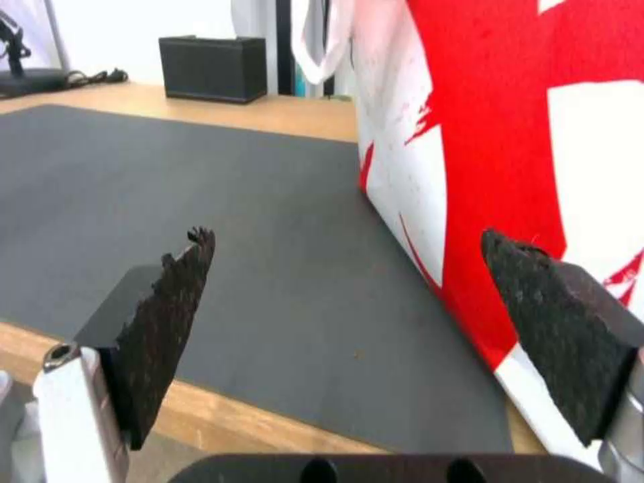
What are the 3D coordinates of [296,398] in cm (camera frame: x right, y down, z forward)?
(-1.6, 7.0, 19.6)

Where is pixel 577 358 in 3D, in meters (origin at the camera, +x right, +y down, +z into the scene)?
(0.067, 0.023, 0.086)

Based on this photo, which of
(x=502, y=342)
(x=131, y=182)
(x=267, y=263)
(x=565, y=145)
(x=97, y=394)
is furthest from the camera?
(x=131, y=182)

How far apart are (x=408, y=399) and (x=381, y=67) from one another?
16.3 cm

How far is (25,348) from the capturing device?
225mm

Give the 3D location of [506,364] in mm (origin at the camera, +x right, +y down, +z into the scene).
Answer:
(98, 49, 175)

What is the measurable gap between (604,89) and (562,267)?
6.5 cm

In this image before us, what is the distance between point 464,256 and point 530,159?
59mm

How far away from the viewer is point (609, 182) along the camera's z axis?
0.127 metres

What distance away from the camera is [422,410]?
19.2 centimetres

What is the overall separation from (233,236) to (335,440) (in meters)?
0.194

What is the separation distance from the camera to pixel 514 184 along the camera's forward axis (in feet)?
0.514

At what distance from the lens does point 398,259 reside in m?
0.304

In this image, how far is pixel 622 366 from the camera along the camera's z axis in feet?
0.246

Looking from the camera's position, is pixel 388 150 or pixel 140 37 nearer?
pixel 388 150

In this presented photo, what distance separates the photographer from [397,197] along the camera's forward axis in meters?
0.249

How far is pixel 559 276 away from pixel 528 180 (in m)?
0.070

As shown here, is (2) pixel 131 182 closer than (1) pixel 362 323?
No

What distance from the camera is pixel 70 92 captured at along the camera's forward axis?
0.749 meters

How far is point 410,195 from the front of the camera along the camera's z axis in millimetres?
228

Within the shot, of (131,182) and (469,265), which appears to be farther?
(131,182)

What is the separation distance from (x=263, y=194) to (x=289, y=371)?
0.705 ft

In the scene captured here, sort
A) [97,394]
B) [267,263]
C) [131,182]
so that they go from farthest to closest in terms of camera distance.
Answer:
[131,182], [267,263], [97,394]
